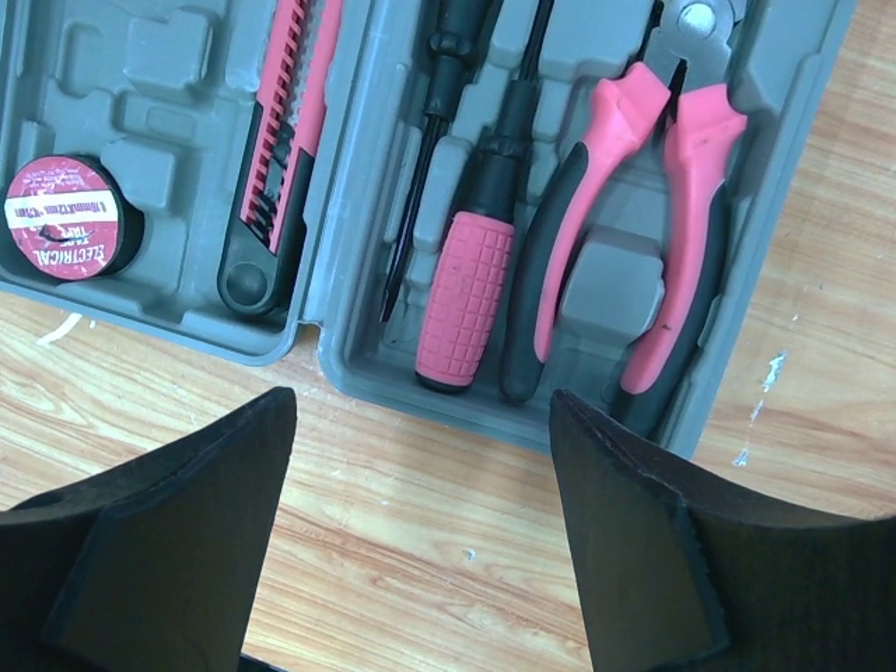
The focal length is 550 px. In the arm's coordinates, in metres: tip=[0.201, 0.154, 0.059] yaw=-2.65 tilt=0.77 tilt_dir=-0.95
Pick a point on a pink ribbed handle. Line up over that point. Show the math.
Pink ribbed handle: pixel (465, 297)
Spot straight below the gripper: (433, 386)
Error right in the picture ~ 0.011 m
Error up in the picture ~ 0.028 m
Picture right, in the arm's axes = (cos(yaw), sin(yaw)) = (cos(-2.65), sin(-2.65)) = (-0.882, -0.472)
Picture up, in the arm's axes = (-sin(yaw), cos(yaw)) = (0.472, -0.882)
Move = error right * picture right + error up * picture up = 0.011 * (-0.882, -0.472) + 0.028 * (0.472, -0.882) = (0.004, -0.030) m
New position = tip + move = (0.201, 0.154) + (0.004, -0.030) = (0.205, 0.124) m
Length of the move = sqrt(0.004**2 + (-0.030)**2) = 0.030 m
Lined up to begin with (within 0.02 m)? 0.030 >= 0.02, so no
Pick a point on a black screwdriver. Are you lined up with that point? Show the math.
Black screwdriver: pixel (452, 45)
Spot straight below the gripper: (433, 386)
Error right in the picture ~ 0.006 m
Error up in the picture ~ 0.103 m
Picture right, in the arm's axes = (cos(yaw), sin(yaw)) = (cos(-2.65), sin(-2.65)) = (-0.882, -0.472)
Picture up, in the arm's axes = (-sin(yaw), cos(yaw)) = (0.472, -0.882)
Move = error right * picture right + error up * picture up = 0.006 * (-0.882, -0.472) + 0.103 * (0.472, -0.882) = (0.043, -0.094) m
New position = tip + move = (0.201, 0.154) + (0.043, -0.094) = (0.244, 0.060) m
Length of the move = sqrt(0.043**2 + (-0.094)**2) = 0.103 m
Lined up (within 0.02 m)? 0.103 >= 0.02, so no
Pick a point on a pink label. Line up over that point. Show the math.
Pink label: pixel (60, 209)
Spot straight below the gripper: (433, 386)
Error right in the picture ~ -0.130 m
Error up in the picture ~ 0.057 m
Picture right, in the arm's axes = (cos(yaw), sin(yaw)) = (cos(-2.65), sin(-2.65)) = (-0.882, -0.472)
Picture up, in the arm's axes = (-sin(yaw), cos(yaw)) = (0.472, -0.882)
Move = error right * picture right + error up * picture up = -0.130 * (-0.882, -0.472) + 0.057 * (0.472, -0.882) = (0.142, 0.011) m
New position = tip + move = (0.201, 0.154) + (0.142, 0.011) = (0.343, 0.165) m
Length of the move = sqrt(0.142**2 + 0.011**2) = 0.142 m
Lined up to begin with (within 0.02 m)? 0.142 >= 0.02, so no
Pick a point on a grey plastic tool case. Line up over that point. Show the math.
Grey plastic tool case: pixel (163, 112)
Spot straight below the gripper: (433, 386)
Error right in the picture ~ -0.097 m
Error up in the picture ~ 0.092 m
Picture right, in the arm's axes = (cos(yaw), sin(yaw)) = (cos(-2.65), sin(-2.65)) = (-0.882, -0.472)
Picture up, in the arm's axes = (-sin(yaw), cos(yaw)) = (0.472, -0.882)
Move = error right * picture right + error up * picture up = -0.097 * (-0.882, -0.472) + 0.092 * (0.472, -0.882) = (0.129, -0.035) m
New position = tip + move = (0.201, 0.154) + (0.129, -0.035) = (0.330, 0.119) m
Length of the move = sqrt(0.129**2 + (-0.035)**2) = 0.134 m
Lined up to begin with (within 0.02 m)? 0.134 >= 0.02, so no
